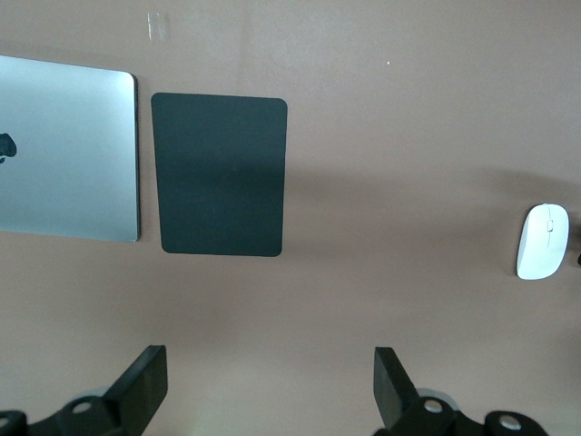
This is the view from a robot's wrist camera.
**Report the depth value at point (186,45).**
The depth is 0.402 metres.

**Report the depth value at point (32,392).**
The depth is 0.549 metres.

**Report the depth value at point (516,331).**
The depth is 0.541 metres.

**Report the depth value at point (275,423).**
The depth is 0.585 metres.

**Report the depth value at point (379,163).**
The depth is 0.452 metres.

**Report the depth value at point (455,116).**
The depth is 0.436 metres.

